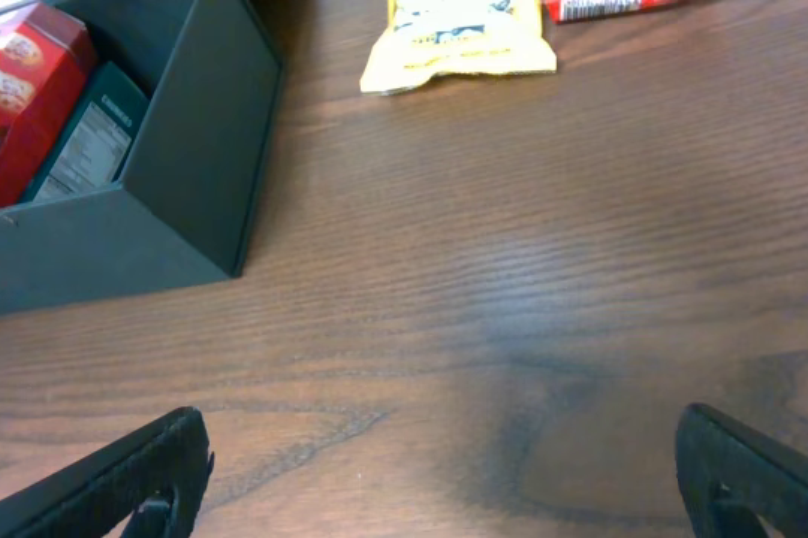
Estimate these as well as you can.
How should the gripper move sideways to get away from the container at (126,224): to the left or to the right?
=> Right
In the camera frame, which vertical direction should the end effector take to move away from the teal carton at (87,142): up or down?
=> Down
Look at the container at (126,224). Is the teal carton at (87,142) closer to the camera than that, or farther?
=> Farther
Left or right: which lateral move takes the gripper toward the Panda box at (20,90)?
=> Left
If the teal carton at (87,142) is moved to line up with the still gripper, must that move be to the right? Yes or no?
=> Yes
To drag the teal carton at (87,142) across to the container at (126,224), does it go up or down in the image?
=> Down
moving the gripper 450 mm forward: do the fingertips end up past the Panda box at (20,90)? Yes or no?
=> Yes
